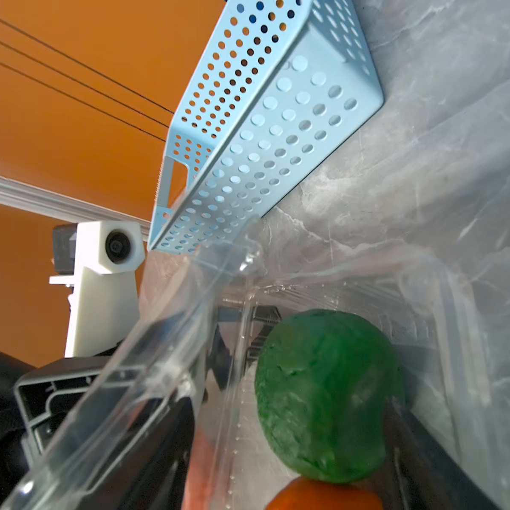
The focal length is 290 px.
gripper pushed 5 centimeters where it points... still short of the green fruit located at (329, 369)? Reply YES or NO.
NO
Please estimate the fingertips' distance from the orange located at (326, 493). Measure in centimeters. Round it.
4 centimeters
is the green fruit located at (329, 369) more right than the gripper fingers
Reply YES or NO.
YES
